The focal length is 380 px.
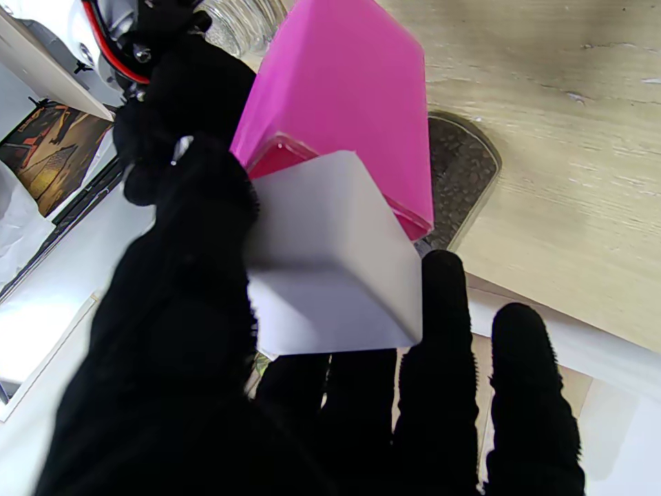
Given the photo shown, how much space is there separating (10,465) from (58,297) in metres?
1.725

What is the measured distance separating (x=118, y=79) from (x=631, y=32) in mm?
298

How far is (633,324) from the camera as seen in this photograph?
0.446 m

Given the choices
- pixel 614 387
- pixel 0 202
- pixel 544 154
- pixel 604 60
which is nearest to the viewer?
pixel 604 60

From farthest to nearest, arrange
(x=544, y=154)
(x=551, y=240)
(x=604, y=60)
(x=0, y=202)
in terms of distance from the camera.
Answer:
(x=0, y=202) > (x=551, y=240) > (x=544, y=154) > (x=604, y=60)

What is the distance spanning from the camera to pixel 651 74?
22.3cm

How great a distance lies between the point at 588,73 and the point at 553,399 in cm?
23.9

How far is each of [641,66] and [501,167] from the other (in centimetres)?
14.6

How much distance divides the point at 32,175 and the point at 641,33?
2.554 metres

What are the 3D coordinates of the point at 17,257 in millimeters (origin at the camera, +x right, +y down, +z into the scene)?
(-1555, 52, 1917)

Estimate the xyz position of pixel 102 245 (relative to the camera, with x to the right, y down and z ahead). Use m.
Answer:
(-1.391, -0.013, 2.349)

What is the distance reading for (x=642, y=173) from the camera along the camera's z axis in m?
0.280

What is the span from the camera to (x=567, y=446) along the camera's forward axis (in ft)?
0.314

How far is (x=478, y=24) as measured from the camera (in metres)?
0.262

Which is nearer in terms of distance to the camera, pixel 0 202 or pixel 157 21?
pixel 157 21

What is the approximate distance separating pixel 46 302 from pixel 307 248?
9.249 feet

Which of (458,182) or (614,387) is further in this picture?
(614,387)

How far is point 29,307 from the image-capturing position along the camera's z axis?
2.298 meters

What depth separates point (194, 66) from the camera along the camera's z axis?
0.205 meters

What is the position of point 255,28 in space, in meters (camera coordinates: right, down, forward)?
(-0.078, -0.230, 0.401)

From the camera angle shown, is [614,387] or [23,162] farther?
[23,162]

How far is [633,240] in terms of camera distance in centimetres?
33.7

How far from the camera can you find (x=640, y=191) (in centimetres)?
29.3
